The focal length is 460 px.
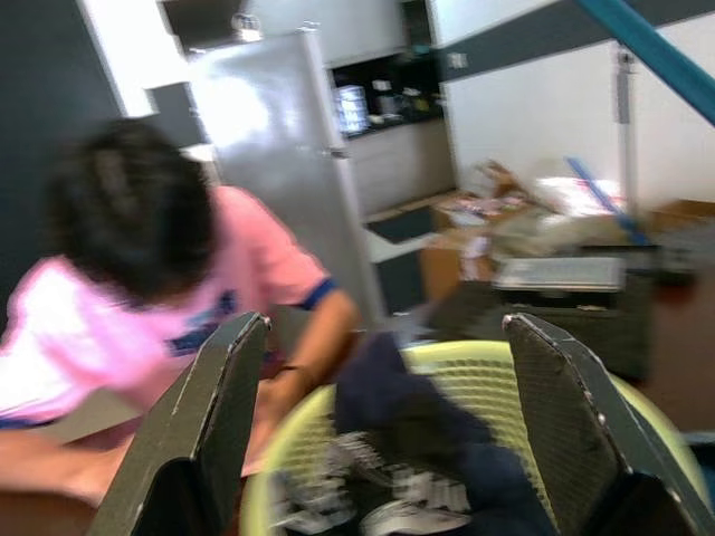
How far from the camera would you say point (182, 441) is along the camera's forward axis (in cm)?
6.9

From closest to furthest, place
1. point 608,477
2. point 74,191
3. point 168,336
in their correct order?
point 608,477, point 74,191, point 168,336

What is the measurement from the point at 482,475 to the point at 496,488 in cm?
1.3

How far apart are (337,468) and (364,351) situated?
120 millimetres

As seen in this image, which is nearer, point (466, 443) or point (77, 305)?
point (466, 443)

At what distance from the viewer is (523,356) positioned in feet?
0.343

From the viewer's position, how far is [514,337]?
11.3cm

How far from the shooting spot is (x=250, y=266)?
76.0 cm

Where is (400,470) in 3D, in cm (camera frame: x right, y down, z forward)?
(2.8, 14.4, 32.6)

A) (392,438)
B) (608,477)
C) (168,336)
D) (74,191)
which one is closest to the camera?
(608,477)

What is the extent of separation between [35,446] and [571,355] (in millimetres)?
733

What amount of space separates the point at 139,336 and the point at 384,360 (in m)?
0.443

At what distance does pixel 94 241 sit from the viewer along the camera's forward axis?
506mm

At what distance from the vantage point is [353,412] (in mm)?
396

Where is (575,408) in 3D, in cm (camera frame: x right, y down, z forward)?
(3.7, 2.4, 8.0)

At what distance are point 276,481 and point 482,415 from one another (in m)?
0.199

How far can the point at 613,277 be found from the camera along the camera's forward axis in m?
0.571

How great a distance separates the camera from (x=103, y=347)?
2.267 feet

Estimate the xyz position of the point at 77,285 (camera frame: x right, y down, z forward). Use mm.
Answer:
(-402, 23, 645)

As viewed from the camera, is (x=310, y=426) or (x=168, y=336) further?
(x=168, y=336)

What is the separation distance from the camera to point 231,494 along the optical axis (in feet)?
0.248

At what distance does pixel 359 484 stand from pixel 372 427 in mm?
47

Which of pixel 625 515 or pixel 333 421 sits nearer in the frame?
pixel 625 515
